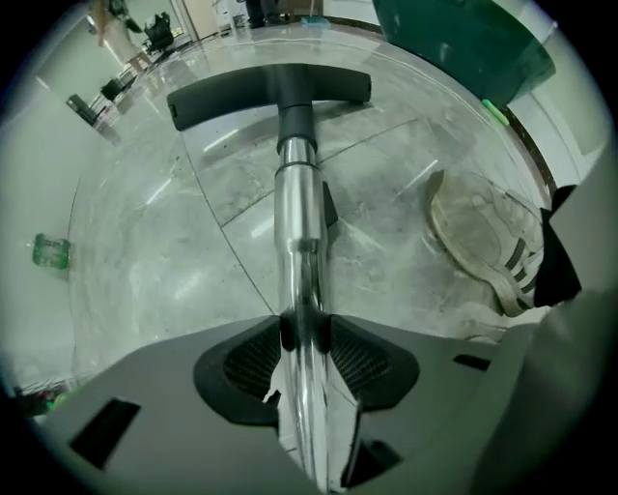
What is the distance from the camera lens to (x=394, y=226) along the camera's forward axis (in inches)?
5.15

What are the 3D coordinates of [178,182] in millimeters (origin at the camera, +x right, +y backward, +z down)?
(-169, -144, -82)

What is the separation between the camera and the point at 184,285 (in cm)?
12.3

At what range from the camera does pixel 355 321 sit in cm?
8.6

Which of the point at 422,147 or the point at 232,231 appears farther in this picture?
the point at 422,147

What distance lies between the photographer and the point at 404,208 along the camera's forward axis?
0.134 metres

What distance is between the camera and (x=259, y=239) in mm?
131

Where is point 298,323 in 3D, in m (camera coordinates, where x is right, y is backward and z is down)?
(-0.006, -0.096, 0.055)

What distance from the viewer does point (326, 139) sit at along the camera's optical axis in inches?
5.95

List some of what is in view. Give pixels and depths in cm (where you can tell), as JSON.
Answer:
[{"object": "wand", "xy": [300, 208], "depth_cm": 10.7}, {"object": "stone floor", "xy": [175, 252], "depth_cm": 12.9}, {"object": "floor nozzle", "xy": [271, 92]}]

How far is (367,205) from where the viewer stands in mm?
135

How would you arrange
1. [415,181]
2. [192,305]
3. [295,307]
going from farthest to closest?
[415,181] > [192,305] > [295,307]

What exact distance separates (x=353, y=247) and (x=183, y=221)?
0.601 ft

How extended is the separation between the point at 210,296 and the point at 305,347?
3.90 inches

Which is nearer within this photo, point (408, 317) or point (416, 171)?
point (408, 317)

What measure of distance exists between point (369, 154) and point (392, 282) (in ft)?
0.472

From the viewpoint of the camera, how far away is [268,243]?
130mm

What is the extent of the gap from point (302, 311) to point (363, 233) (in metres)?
0.086
